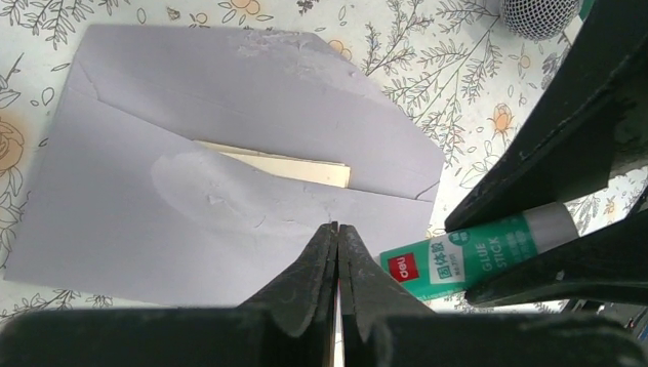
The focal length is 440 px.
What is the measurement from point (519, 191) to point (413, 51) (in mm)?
181

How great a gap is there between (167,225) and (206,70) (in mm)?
85

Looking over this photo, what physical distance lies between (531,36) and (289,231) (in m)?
0.20

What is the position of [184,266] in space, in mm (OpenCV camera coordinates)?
(-75, 44, 241)

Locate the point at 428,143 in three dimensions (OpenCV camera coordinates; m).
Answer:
(0.069, -0.027, 0.289)

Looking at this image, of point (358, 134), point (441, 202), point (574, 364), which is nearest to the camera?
point (574, 364)

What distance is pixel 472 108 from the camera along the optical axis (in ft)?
0.99

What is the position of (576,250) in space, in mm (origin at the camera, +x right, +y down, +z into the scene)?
(58, 15, 98)

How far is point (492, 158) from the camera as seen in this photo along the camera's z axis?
0.31 m

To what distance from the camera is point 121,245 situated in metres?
0.23

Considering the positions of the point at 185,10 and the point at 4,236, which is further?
the point at 185,10

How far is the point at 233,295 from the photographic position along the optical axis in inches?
9.88

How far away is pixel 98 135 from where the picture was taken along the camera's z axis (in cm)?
22.3

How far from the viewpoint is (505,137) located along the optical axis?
312 millimetres

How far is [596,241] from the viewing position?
0.09m

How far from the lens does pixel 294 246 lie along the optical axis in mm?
262

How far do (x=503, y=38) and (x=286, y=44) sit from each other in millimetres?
161

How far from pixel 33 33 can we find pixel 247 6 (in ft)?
0.34

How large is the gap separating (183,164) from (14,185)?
0.08 m

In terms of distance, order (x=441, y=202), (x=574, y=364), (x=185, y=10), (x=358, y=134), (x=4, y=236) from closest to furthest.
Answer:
1. (x=574, y=364)
2. (x=4, y=236)
3. (x=185, y=10)
4. (x=358, y=134)
5. (x=441, y=202)

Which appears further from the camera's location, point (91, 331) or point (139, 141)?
point (139, 141)

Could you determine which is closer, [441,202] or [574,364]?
[574,364]

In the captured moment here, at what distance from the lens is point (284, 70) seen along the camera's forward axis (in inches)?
9.91
